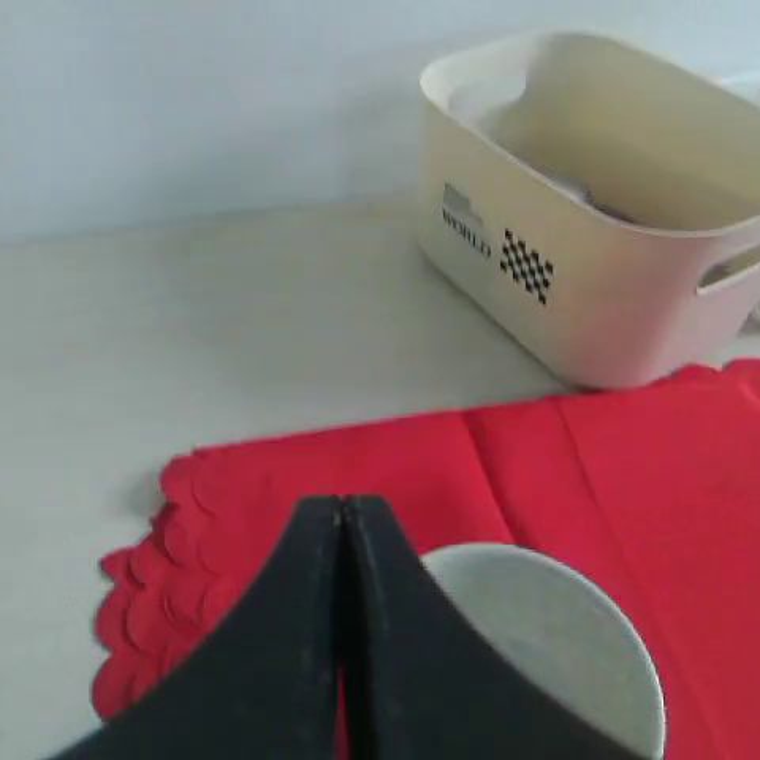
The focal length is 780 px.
Rotate the picture 90 degrees anticlockwise: which edge, bottom or top, is the cloth located at 722,524 now closer to? Answer: Top.
If only the left half of the picture were blacked out, would the cloth located at 722,524 be mostly blacked out too? Answer: No.
